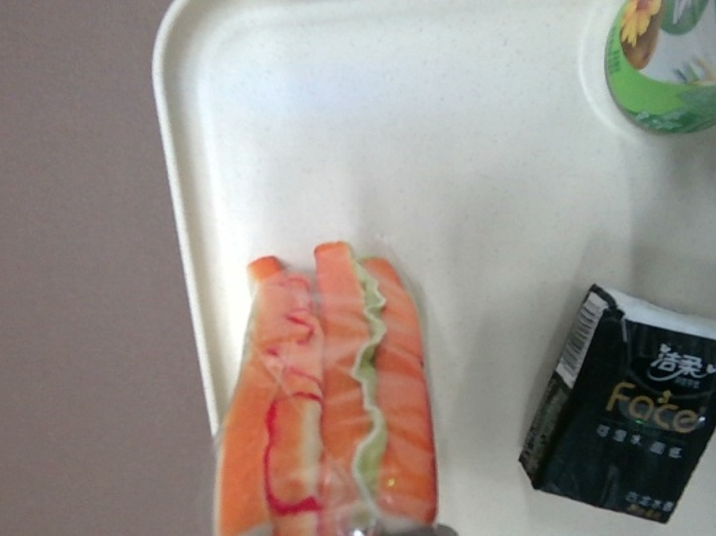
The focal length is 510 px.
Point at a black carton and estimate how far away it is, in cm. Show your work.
Location: (636, 402)
Opposite edges: (590, 505), (675, 311)
Size in the image = sqrt((675 - 590)^2 + (505 - 311)^2) = 212 px
Actual size ≈ 7.2 cm
Depth = focal length * actual size / size in the image = 510 * 7.2 / 212 = 17.3 cm
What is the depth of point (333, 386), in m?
0.123
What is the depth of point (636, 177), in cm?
17.7
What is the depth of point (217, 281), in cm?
18.8
